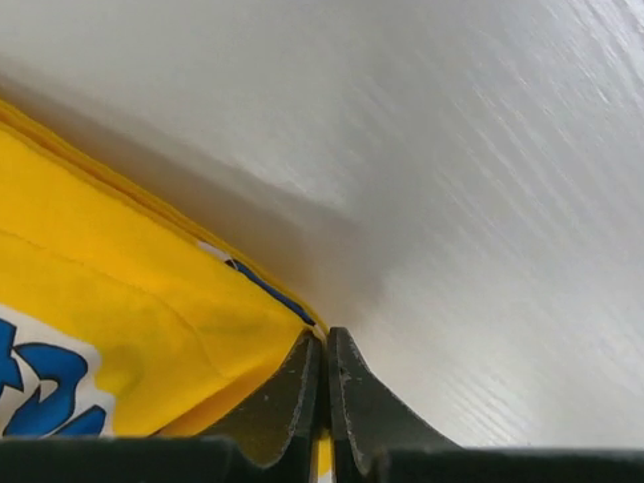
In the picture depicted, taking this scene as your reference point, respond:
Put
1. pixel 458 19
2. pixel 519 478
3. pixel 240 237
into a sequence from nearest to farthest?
pixel 519 478, pixel 458 19, pixel 240 237

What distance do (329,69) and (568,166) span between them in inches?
2.44

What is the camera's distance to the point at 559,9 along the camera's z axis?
0.11m

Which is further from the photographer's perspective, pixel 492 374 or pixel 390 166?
pixel 492 374

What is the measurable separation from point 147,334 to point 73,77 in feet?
0.24

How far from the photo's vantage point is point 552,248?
0.14 meters

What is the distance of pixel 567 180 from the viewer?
0.13 meters

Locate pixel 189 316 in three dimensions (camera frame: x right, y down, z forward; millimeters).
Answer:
(-38, 21, 150)

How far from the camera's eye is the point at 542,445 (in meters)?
0.18

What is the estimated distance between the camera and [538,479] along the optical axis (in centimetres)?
3.1

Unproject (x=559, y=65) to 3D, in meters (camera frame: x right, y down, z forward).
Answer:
(0.052, -0.038, 0.113)

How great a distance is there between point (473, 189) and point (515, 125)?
0.062ft

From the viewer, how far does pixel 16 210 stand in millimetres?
142

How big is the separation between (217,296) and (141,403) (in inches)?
1.92

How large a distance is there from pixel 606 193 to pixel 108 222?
0.418ft

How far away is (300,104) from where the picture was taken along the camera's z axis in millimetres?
131

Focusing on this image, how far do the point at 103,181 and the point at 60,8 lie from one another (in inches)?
1.71

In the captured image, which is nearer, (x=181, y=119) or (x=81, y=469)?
(x=81, y=469)

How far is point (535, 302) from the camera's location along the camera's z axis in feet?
0.48

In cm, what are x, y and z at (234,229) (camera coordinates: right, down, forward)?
(-2.5, -0.3, 15.4)

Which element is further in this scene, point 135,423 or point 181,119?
point 135,423

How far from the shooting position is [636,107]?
11.4cm

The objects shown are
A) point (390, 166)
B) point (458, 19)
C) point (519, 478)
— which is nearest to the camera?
point (519, 478)
